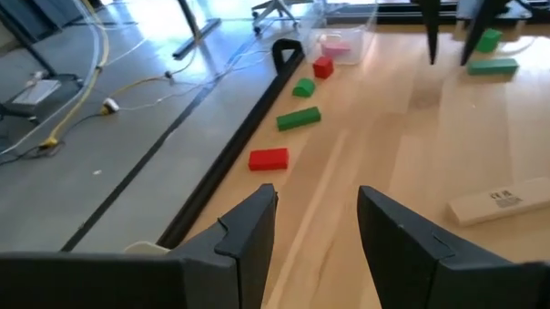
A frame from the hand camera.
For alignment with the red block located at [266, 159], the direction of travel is left.
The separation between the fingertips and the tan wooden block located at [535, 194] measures 35.3 centimetres.
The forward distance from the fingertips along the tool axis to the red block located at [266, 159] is 32.7 centimetres.
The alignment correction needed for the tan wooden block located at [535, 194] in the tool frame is 27.0 centimetres to the right and 10.8 centimetres down.
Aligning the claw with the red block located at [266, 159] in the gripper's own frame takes 4.9 centimetres to the left and 11.6 centimetres down.
